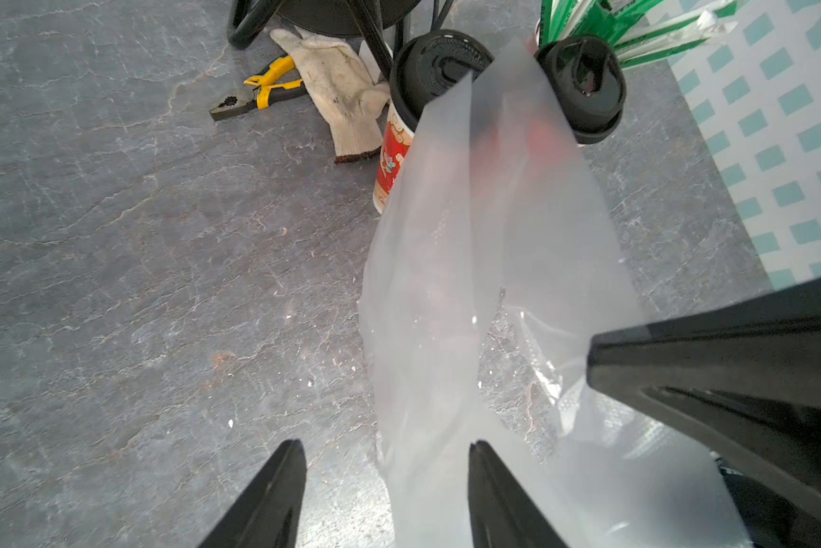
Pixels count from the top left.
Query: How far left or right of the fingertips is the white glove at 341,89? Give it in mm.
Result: 50 millimetres left
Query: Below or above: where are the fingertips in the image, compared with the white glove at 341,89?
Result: below
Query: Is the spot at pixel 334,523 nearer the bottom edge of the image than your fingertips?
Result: yes
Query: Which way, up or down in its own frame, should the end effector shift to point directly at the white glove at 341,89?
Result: up
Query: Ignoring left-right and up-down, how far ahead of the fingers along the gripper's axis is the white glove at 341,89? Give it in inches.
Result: 15.6 inches
